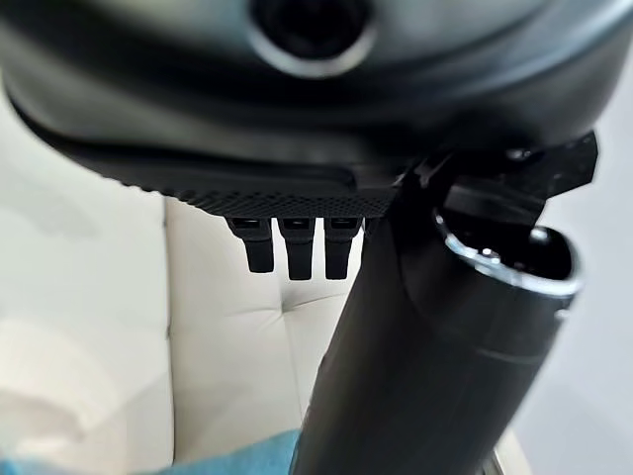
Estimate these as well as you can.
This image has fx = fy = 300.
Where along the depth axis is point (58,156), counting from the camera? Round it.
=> 15 inches
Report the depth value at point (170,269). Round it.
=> 22 inches
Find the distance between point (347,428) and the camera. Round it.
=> 3 inches
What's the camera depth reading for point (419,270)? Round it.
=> 3 inches
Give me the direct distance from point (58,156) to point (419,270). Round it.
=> 19 inches
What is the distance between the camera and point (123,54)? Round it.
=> 2 inches
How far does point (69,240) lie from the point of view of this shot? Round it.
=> 14 inches
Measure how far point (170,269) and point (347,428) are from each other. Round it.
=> 22 inches
